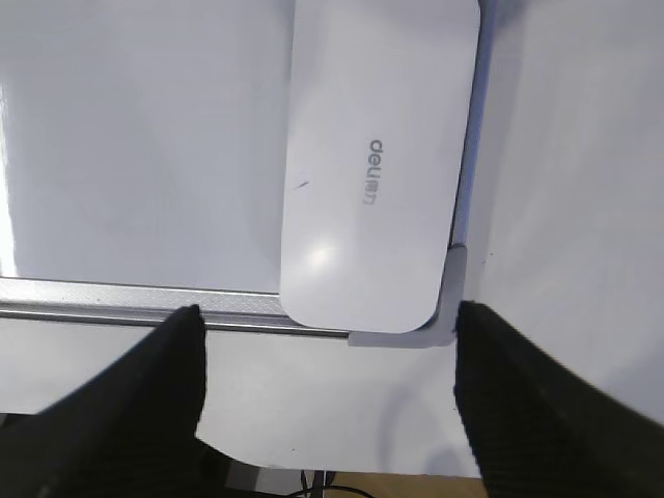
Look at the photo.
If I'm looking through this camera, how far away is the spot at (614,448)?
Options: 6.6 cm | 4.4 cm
6.6 cm

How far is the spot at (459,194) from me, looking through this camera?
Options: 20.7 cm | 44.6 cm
20.7 cm

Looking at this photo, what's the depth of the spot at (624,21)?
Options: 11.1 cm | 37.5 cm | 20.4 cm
20.4 cm

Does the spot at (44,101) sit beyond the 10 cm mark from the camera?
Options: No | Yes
Yes

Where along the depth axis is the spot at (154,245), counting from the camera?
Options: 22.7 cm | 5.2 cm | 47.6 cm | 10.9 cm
22.7 cm

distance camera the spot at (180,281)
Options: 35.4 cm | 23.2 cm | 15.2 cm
23.2 cm

